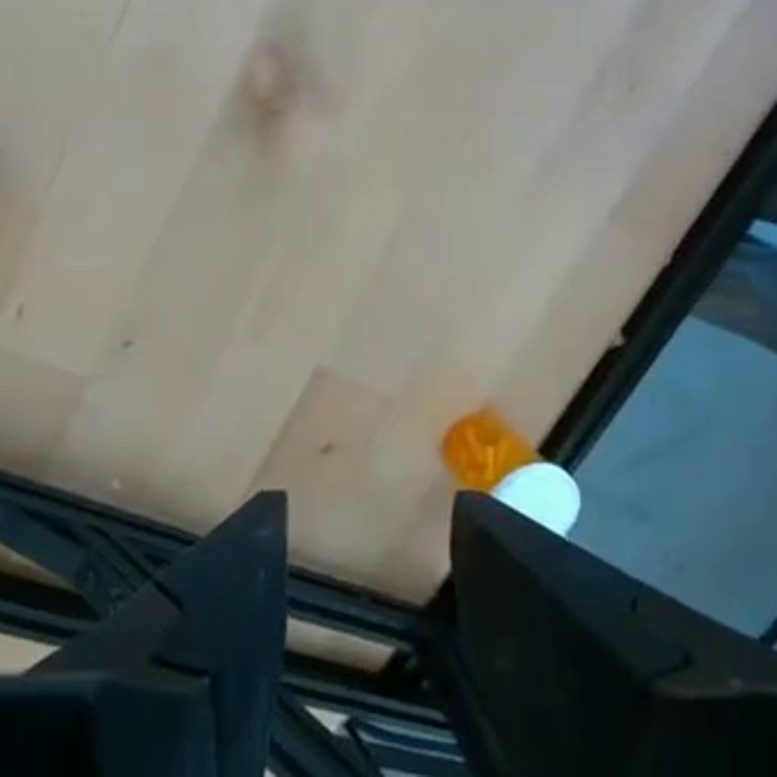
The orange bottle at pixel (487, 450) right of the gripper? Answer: yes
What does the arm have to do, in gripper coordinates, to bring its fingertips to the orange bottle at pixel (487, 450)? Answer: right 8.5 centimetres; down 10.0 centimetres; forward 24.8 centimetres
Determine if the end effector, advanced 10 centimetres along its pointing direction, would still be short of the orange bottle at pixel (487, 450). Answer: yes
